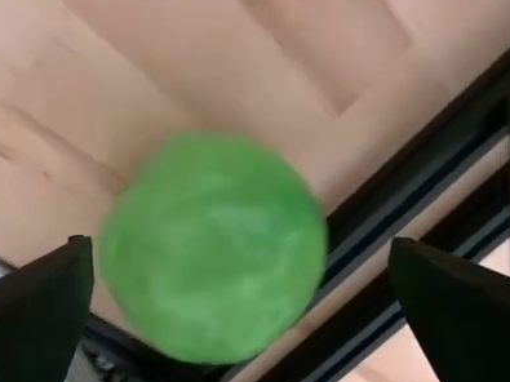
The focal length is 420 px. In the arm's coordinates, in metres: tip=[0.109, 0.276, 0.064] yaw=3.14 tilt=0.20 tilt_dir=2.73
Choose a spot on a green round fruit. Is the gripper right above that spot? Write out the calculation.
Green round fruit: pixel (212, 249)
Going straight down, the gripper lands at: (229, 203)
Error right in the picture: about -0.006 m
Error up in the picture: about -0.013 m
Picture right, in the arm's axes = (cos(yaw), sin(yaw)) = (cos(3.14), sin(3.14)) = (-1.000, 0.002)
Picture up, in the arm's axes = (-sin(yaw), cos(yaw)) = (-0.002, -1.000)
Move = error right * picture right + error up * picture up = -0.006 * (-1.000, 0.002) + (-0.013) * (-0.002, -1.000) = (0.006, 0.013) m
Target = tip + move = (0.109, 0.276) + (0.006, 0.013) = (0.115, 0.289) m
Length of the move = sqrt(0.006^2 + 0.013^2) = 0.014 m
Lined up (within 0.02 m)? 0.014 < 0.02, so yes
